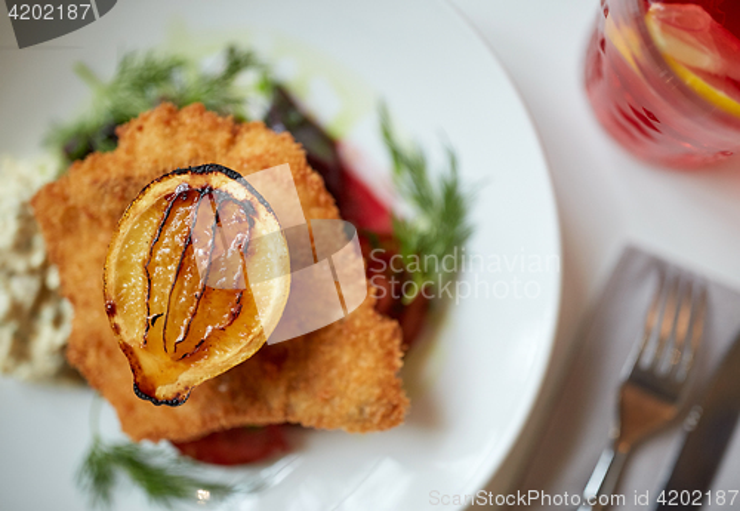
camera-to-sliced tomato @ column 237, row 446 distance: 28 cm
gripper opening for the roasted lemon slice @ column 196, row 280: 5 cm
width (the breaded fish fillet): 11 cm
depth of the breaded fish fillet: 26 cm
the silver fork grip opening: 2 cm
